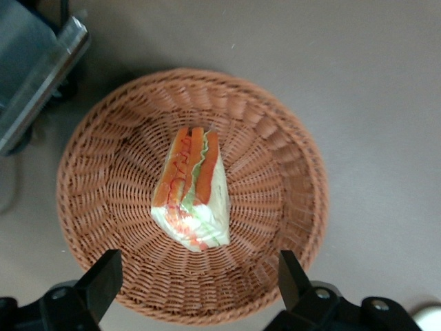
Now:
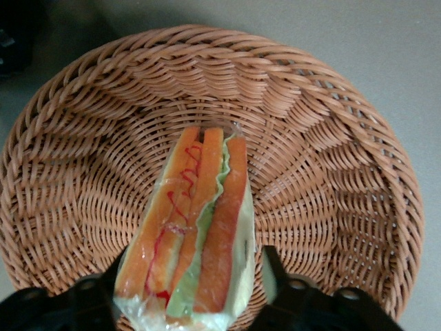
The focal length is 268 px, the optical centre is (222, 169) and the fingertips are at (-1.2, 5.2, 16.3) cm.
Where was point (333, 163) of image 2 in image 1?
[275, 145]
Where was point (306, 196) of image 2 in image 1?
[261, 168]
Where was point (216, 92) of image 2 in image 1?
[197, 105]
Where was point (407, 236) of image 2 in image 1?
[318, 184]
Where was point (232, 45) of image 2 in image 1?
[205, 78]
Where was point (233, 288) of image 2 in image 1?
[212, 200]
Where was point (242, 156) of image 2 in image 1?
[216, 141]
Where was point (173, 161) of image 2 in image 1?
[175, 146]
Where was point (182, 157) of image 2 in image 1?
[180, 144]
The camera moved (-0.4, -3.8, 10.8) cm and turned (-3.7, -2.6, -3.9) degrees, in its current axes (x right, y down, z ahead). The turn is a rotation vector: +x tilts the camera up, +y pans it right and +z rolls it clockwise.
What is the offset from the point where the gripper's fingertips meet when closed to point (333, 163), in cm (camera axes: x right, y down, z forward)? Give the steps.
Same point in image 1: (275, 145)
Lens distortion: small
With the camera's turn undone = (275, 145) rotated by (3.7, 2.6, 3.9) degrees = (290, 131)
Disparity in x = 290 - 333 = -43 px
Pixels from centre = 290 - 222 = 68 px
Depth = (focal length * move right - pixels from centre * move ahead) / disparity = (268 * (-0.4) - 68 * 10.8) / (-43) = (-107.2 - 734.4) / (-43) = -841.6 / (-43) = 19.6 cm
Right of the camera = (x - centre x) * depth / focal length = (333 - 222) * 19.6 / 268 = 8.1 cm
Down from the camera = (y - centre y) * depth / focal length = (163 - 169) * 19.6 / 268 = -0.4 cm
Offset = (right, down, depth) - fingertips = (8.1, -0.4, 19.6) - (-1.2, 5.2, 16.3) = (9.3, -5.6, 3.3) cm
Between the fingers? no
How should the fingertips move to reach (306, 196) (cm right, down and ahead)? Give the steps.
Same point in image 1: (261, 168)
Lens distortion: small
With the camera's turn undone = (261, 168) rotated by (3.7, 2.6, 3.9) degrees = (274, 154)
Disparity in y = 154 - 196 = -42 px
Pixels from centre = 154 - 169 = -15 px
Depth = (focal length * move down - pixels from centre * move ahead) / disparity = (268 * (-3.8) - (-15) * 10.8) / (-42) = (-1018.4 - (-162)) / (-42) = -856.4 / (-42) = 20.4 cm
Right of the camera = (x - centre x) * depth / focal length = (306 - 222) * 20.4 / 268 = 6.4 cm
Down from the camera = (y - centre y) * depth / focal length = (196 - 169) * 20.4 / 268 = 2.1 cm
Offset = (right, down, depth) - fingertips = (6.4, 2.1, 20.4) - (-1.2, 5.2, 16.3) = (7.6, -3.1, 4.1) cm
Between the fingers? no
